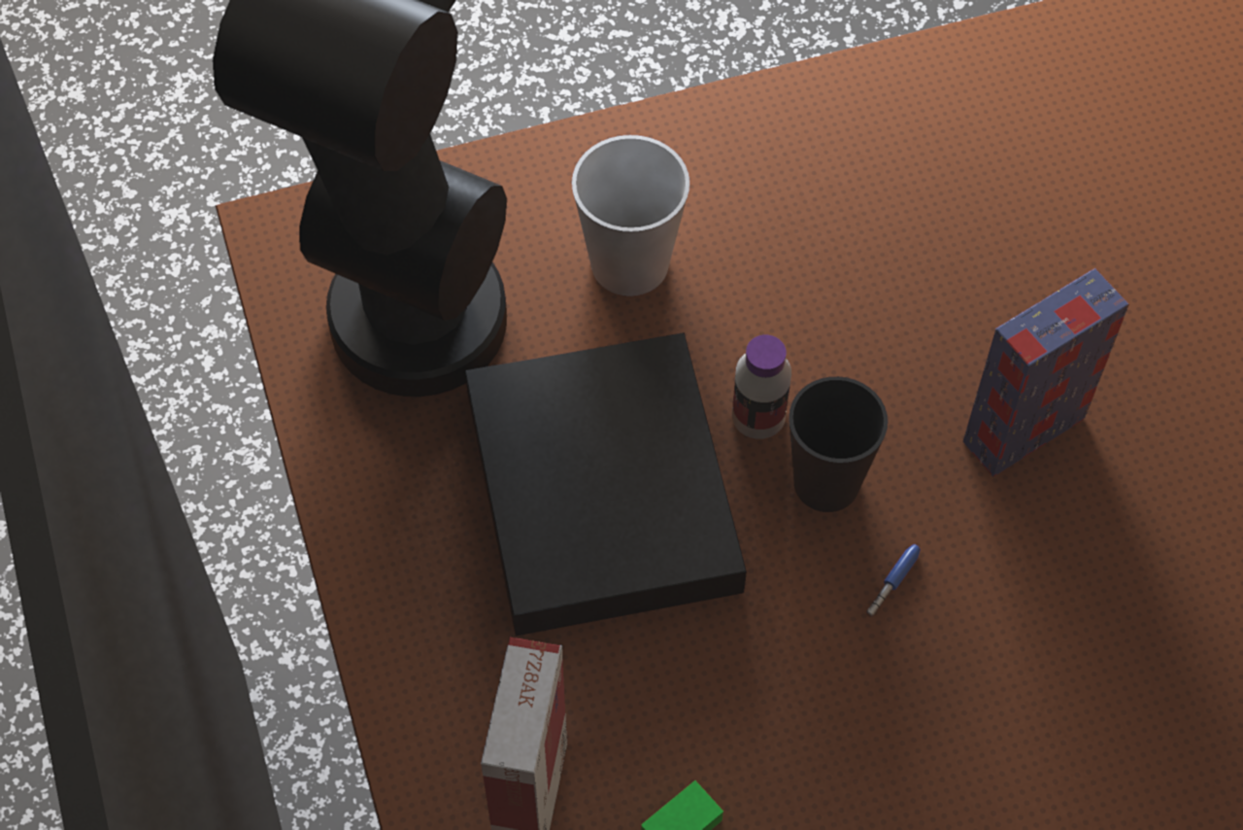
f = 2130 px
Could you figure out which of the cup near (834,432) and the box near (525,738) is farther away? the cup
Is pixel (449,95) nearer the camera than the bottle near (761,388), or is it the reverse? the bottle near (761,388)
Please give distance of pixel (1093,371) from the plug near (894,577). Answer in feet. roughly 0.7 ft
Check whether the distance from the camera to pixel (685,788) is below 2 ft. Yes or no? no
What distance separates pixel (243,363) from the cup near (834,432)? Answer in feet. roughly 4.3 ft
